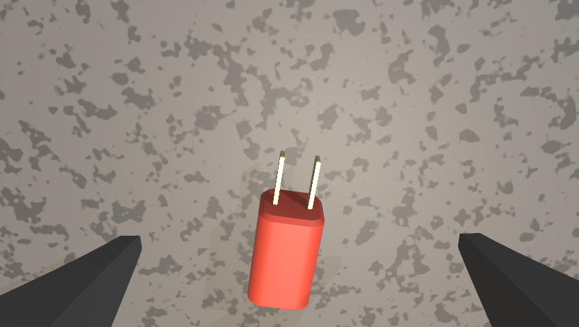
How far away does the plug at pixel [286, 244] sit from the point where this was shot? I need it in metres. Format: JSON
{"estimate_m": 0.159}
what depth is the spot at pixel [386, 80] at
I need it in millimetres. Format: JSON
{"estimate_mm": 163}
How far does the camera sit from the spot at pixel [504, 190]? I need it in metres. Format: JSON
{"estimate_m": 0.180}
